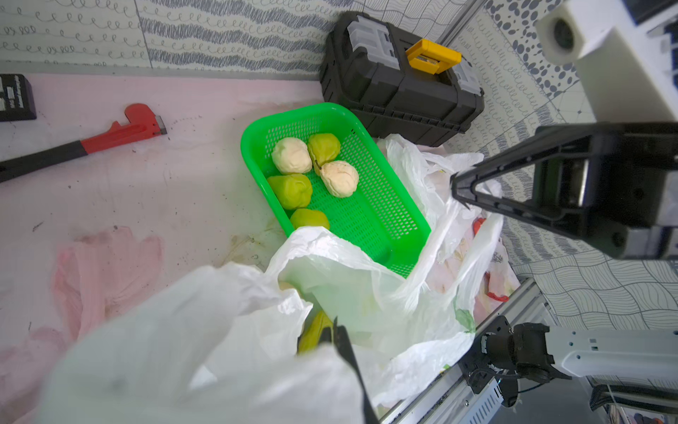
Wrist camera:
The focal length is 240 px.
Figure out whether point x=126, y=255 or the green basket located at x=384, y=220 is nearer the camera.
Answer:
Between point x=126, y=255 and the green basket located at x=384, y=220, the nearer to the camera turns out to be point x=126, y=255.
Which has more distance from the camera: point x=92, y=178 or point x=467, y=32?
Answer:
Between point x=467, y=32 and point x=92, y=178, the more distant from the lens is point x=467, y=32.
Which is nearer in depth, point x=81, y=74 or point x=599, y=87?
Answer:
Looking at point x=81, y=74 and point x=599, y=87, what sits nearer the lens is point x=599, y=87.
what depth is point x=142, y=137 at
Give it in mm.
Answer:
From the lens, point x=142, y=137 is about 410 mm away.
